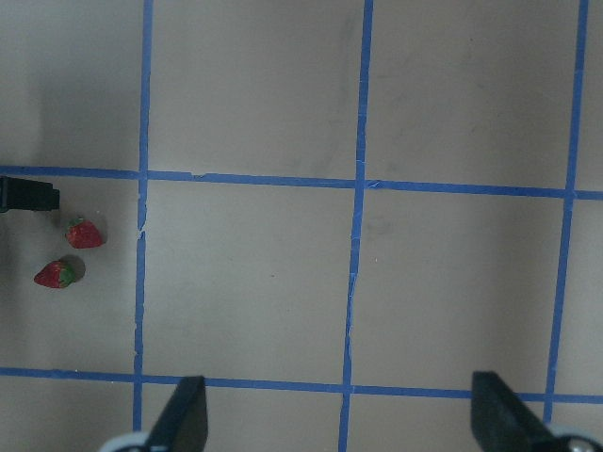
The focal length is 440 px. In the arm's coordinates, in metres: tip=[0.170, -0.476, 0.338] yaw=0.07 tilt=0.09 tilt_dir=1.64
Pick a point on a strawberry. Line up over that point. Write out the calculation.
Strawberry: pixel (82, 234)
Going straight down, the gripper lands at: (317, 275)
Offset right in the image ≈ -0.252 m
Offset up in the image ≈ 0.054 m
Image right, in the arm's axes = (cos(yaw), sin(yaw)) = (cos(0.07), sin(0.07)) = (0.998, 0.070)
Image up, in the arm's axes = (-sin(yaw), cos(yaw)) = (-0.070, 0.998)
Move = offset right × image right + offset up × image up = -0.252 × (0.998, 0.070) + 0.054 × (-0.070, 0.998) = (-0.255, 0.036) m
New position = tip + move = (0.170, -0.476) + (-0.255, 0.036) = (-0.085, -0.440) m
Distance to move = √((-0.255)² + 0.036²) = 0.258 m
Lined up before the move (within 0.02 m)? 0.258 ≥ 0.02, so no
